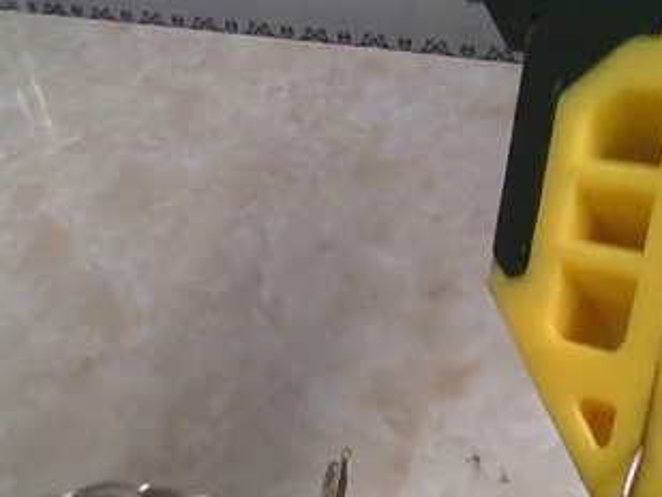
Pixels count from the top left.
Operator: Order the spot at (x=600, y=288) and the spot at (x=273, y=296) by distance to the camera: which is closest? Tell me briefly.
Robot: The spot at (x=600, y=288), I think.
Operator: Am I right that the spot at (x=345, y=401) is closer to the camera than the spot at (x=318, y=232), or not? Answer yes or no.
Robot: Yes
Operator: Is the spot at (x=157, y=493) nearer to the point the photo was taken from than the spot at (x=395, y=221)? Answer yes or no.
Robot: Yes
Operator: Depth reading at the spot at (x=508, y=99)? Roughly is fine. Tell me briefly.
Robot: Estimated at 66 cm.
